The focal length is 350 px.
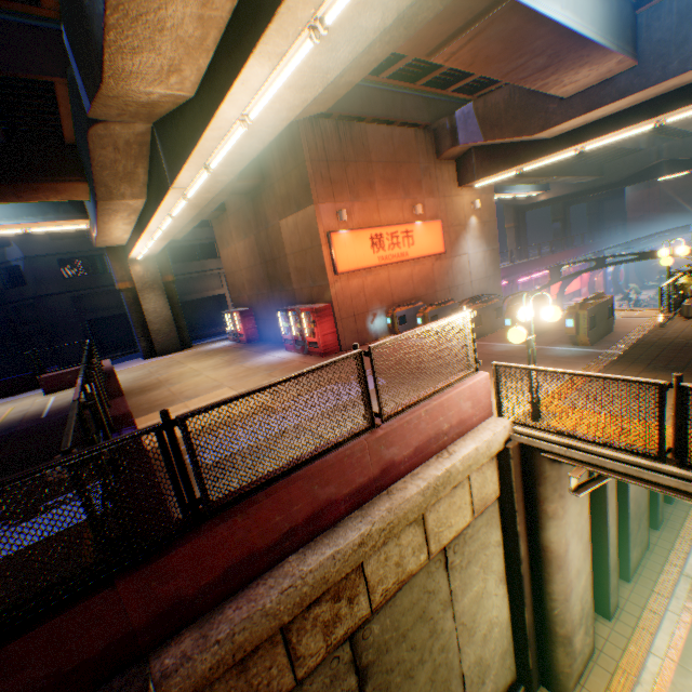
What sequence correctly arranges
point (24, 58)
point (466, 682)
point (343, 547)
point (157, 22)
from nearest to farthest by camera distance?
point (343, 547), point (157, 22), point (466, 682), point (24, 58)

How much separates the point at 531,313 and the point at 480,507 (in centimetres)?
360

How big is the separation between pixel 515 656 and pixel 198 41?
42.0 feet

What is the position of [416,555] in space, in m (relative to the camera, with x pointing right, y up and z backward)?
(1.08, -3.19, -5.27)

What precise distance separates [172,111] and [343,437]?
785 cm

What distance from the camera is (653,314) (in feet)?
37.0

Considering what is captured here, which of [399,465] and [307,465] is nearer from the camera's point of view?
[307,465]

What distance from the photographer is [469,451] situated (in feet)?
18.5

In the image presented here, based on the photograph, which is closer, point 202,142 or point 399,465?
point 399,465

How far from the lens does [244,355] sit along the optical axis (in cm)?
1753

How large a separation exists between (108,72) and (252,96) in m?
2.16

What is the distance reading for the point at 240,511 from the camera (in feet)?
12.5

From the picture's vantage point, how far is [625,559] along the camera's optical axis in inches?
363

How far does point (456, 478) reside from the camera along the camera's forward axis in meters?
5.46

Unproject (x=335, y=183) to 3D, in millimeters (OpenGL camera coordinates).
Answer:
(-401, 6360, -13523)

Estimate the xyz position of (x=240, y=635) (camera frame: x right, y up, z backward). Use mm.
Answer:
(-1063, -2916, -3488)

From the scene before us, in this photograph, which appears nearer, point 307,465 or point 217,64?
point 307,465

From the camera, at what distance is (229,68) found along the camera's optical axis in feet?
16.7

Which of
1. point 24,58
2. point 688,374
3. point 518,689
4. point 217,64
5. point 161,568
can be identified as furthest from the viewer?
point 24,58

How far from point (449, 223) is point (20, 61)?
16.1 metres

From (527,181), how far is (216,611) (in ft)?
117

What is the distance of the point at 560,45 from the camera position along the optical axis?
28.6 ft

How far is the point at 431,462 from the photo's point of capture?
217 inches
